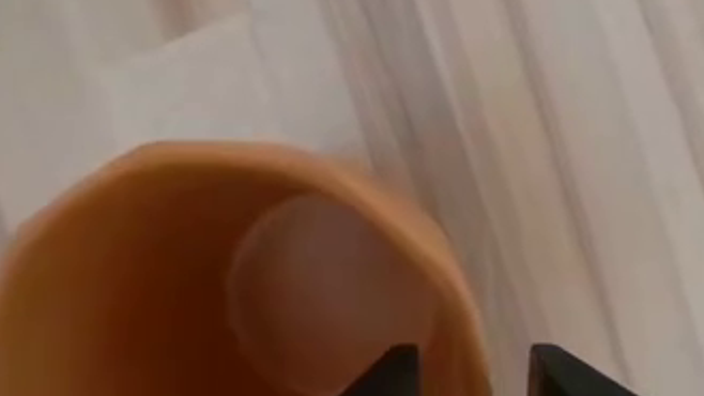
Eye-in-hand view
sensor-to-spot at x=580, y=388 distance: 8.5 centimetres.
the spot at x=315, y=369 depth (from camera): 20.4 centimetres.
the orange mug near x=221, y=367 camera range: 19.2 centimetres.
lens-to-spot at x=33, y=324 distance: 12.7 centimetres.
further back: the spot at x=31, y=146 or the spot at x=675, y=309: The spot at x=31, y=146.
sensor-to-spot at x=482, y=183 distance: 19.6 centimetres.
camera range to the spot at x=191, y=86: 21.0 centimetres.
